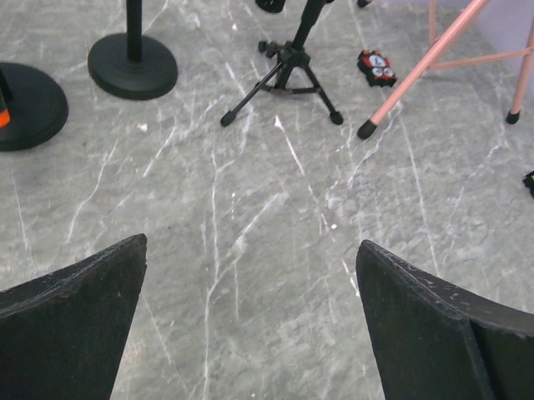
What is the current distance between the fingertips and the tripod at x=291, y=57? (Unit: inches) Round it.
The fingertips are 14 inches from the tripod at x=291, y=57.
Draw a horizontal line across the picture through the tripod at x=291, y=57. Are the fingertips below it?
Yes.
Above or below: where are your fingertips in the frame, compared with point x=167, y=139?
In the frame, the fingertips are below point x=167, y=139.
